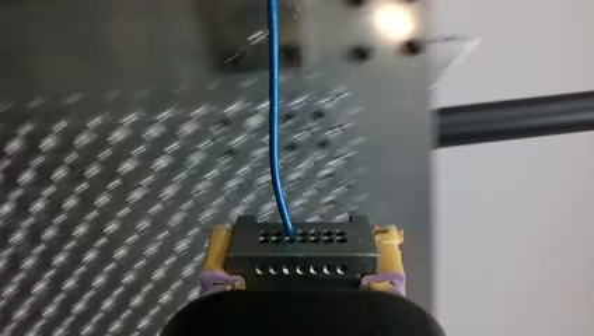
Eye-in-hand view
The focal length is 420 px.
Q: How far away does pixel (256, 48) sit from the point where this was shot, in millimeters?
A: Around 235 mm.
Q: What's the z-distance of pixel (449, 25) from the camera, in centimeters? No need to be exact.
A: Around 27 cm.
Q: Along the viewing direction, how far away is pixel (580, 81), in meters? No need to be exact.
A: Around 0.30 m.
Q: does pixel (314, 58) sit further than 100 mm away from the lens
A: Yes.
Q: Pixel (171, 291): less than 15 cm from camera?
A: No.
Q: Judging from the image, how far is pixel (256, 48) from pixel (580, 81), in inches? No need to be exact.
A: Around 9 in.
